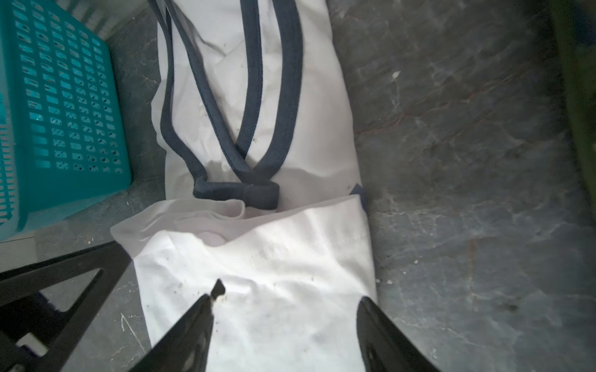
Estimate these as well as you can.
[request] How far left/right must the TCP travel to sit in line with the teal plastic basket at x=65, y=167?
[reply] left by 21.6cm
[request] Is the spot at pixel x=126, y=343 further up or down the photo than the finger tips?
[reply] down
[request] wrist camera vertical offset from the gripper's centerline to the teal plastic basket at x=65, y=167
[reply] up by 1.0cm
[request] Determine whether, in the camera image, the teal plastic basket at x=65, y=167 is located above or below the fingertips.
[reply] above
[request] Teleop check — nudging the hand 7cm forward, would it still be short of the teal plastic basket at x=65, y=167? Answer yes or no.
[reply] yes
